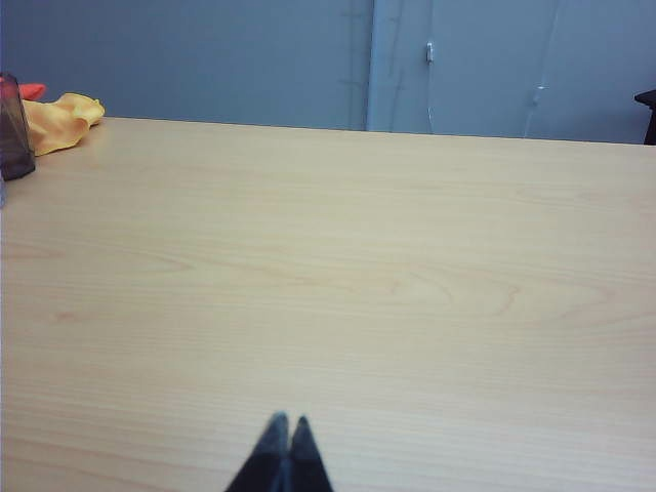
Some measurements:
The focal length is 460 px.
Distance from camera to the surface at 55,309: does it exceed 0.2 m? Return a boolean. True
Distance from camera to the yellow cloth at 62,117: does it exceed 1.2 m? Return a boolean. False
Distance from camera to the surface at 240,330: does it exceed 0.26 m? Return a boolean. True
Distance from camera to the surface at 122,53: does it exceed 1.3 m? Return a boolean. True
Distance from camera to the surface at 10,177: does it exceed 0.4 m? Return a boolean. True
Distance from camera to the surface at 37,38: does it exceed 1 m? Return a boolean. True
